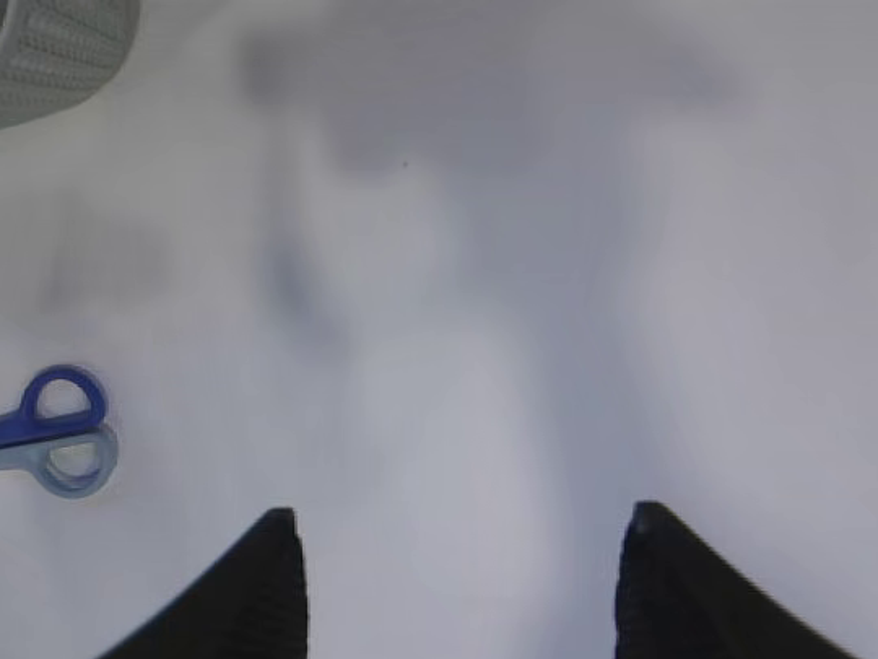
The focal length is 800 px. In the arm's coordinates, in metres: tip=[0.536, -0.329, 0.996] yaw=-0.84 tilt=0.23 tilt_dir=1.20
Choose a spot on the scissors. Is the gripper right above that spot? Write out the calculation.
Scissors: at (26, 440)
Spot straight below the gripper: (500, 315)
Offset right in the image ≈ -0.190 m
Offset up in the image ≈ -0.052 m
Image right, in the arm's axes = (cos(yaw), sin(yaw)) = (cos(-0.84), sin(-0.84)) = (0.667, -0.745)
Image up, in the arm's axes = (-sin(yaw), cos(yaw)) = (0.745, 0.667)
Move = offset right · image right + offset up · image up = -0.190 · (0.667, -0.745) + (-0.052) · (0.745, 0.667) = (-0.165, 0.107) m
Goal = tip + move = (0.536, -0.329) + (-0.165, 0.107) = (0.371, -0.222) m
Distance to move = √((-0.165)² + 0.107²) = 0.197 m
Lined up (within 0.02 m)? 0.197 ≥ 0.02, so no
